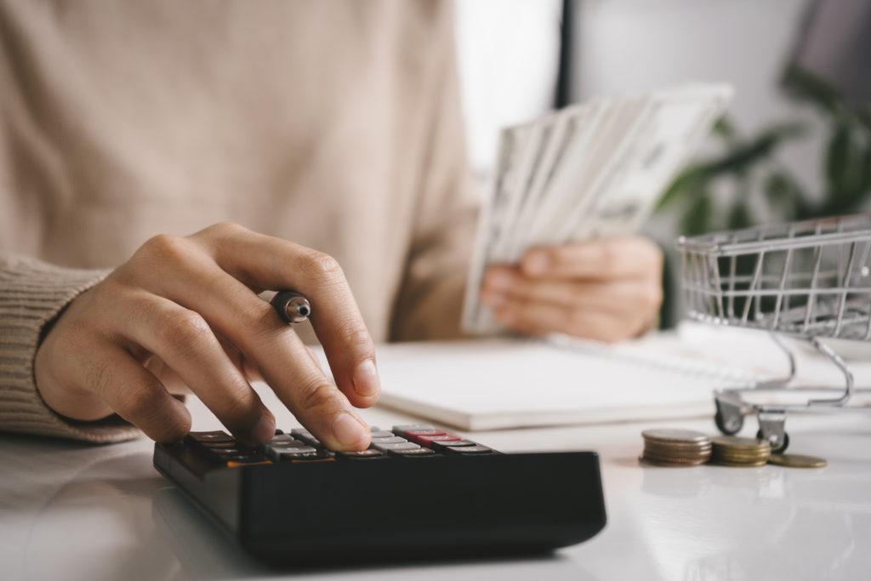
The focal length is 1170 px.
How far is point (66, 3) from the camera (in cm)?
77.0
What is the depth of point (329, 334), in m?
0.40
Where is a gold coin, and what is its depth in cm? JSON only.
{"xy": [675, 435], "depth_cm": 43.8}
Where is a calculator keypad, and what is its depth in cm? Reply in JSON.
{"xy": [319, 452], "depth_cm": 36.4}
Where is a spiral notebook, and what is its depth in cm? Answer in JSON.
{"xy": [550, 382], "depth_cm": 56.6}
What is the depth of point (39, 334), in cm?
45.2
